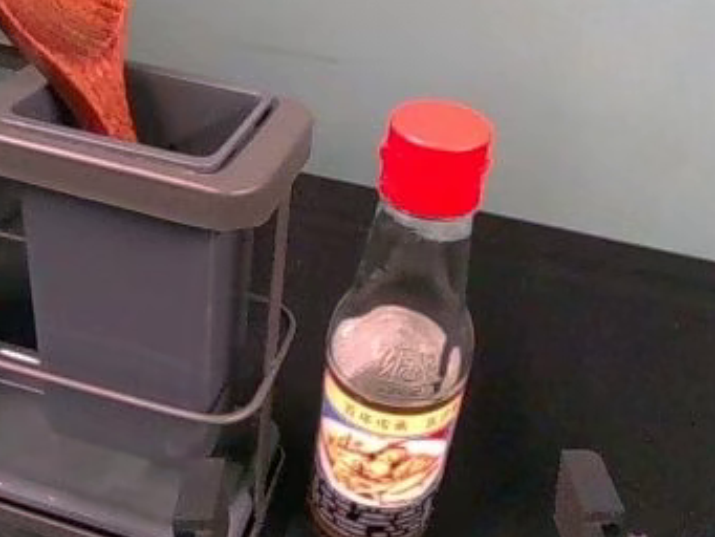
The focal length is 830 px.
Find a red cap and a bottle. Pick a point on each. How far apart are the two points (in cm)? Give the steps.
Red cap: pixel (437, 143), depth ≈ 21.7 cm
Bottle: pixel (401, 332), depth ≈ 24.4 cm
Difference across the image ≈ 5.5 cm
Depth difference = 24.4 − 21.7 = 2.7 cm
Total distance = √(difference across the image² + depth difference²) = √(5.5² + 2.7²) = 6.1 cm
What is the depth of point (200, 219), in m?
0.202
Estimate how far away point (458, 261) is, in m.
0.241
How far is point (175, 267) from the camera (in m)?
0.225
